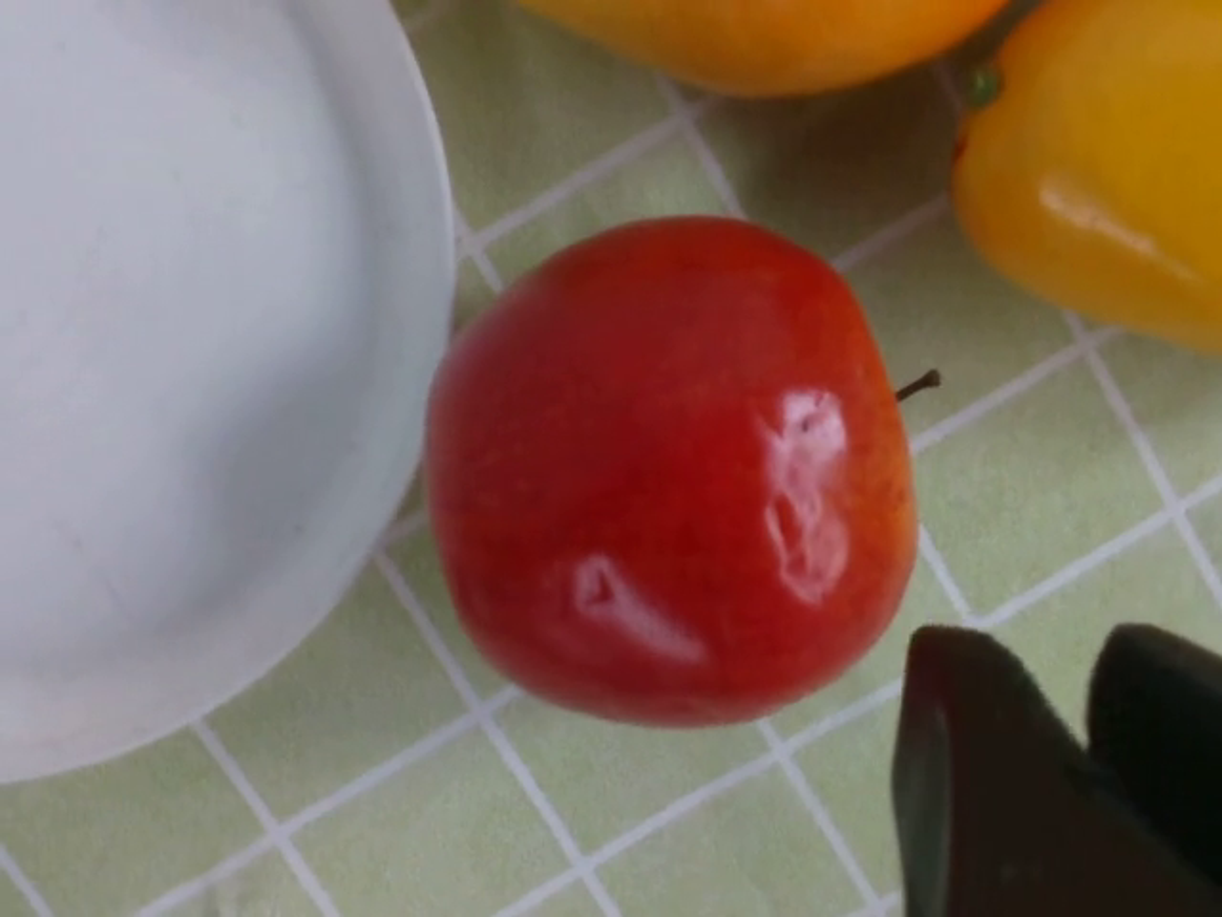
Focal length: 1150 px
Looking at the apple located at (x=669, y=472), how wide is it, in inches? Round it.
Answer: 3 in
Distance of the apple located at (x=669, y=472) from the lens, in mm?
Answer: 149 mm
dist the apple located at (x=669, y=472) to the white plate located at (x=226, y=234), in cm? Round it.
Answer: 11 cm
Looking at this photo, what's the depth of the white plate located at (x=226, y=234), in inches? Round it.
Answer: 9 in
